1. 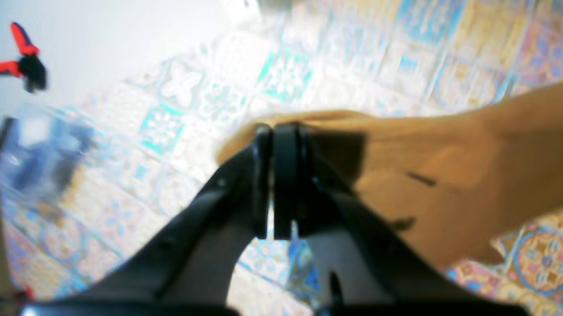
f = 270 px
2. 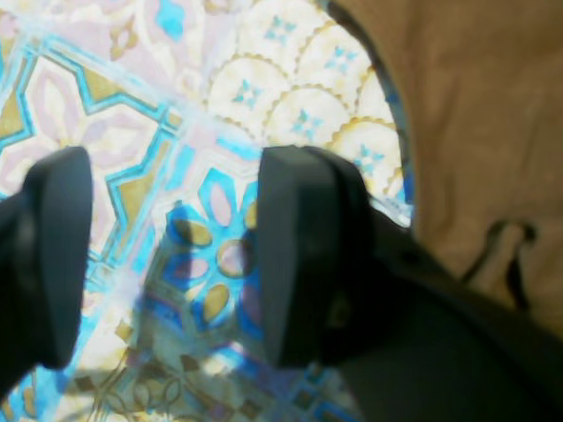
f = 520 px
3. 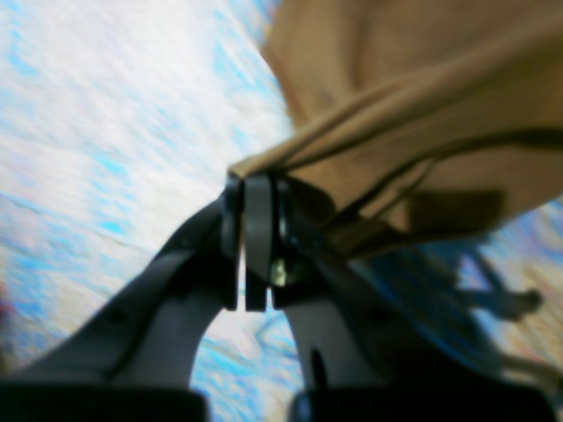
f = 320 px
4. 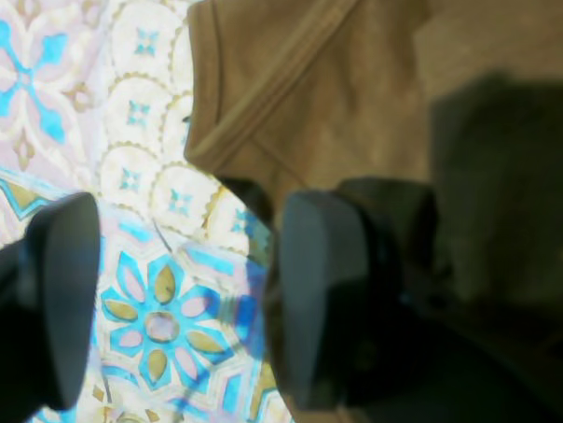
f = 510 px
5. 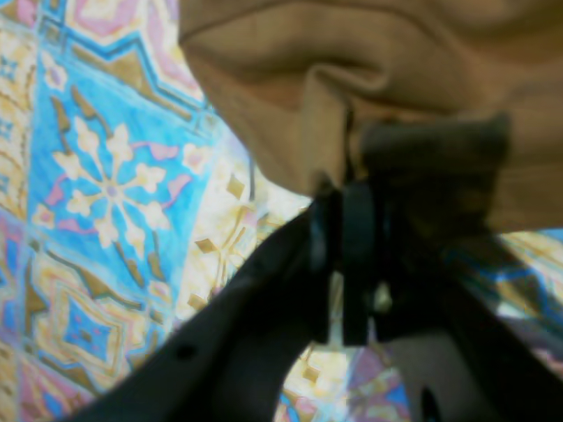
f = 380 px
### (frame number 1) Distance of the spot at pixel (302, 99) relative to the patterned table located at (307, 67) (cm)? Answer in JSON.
{"answer_cm": 5.2}

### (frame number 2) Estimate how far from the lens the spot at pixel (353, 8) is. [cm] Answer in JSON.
{"answer_cm": 21.0}

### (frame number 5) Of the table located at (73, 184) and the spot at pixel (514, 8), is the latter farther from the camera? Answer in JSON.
{"answer": false}

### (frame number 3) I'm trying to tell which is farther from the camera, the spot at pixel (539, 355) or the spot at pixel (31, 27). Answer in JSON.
{"answer": "spot at pixel (31, 27)"}

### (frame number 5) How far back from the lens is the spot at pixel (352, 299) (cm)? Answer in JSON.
{"answer_cm": 8.9}

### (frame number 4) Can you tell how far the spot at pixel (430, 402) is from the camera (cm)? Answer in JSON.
{"answer_cm": 8.1}

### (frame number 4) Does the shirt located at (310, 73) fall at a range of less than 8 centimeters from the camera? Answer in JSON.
{"answer": false}

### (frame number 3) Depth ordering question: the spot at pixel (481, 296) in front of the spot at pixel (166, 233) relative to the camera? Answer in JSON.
{"answer": true}

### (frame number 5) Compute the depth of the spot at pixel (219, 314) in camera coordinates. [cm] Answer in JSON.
{"answer_cm": 7.1}

